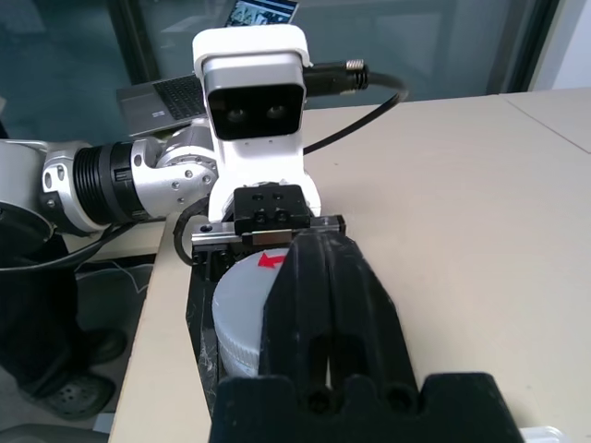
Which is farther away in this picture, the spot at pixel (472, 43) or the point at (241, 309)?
The spot at pixel (472, 43)

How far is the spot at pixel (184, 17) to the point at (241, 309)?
55.9 inches

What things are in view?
Robot arm, grippers, round lid-like object, laptop, table, cables, shoes

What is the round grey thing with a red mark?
It looks like a plastic lid or cap with a red arrow on top.

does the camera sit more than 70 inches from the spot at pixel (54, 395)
No

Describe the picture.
A white and silver robot arm reaches over a pale table, with a round grey object held between black gripper parts and an open laptop behind.

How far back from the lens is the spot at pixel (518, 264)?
14.6 inches

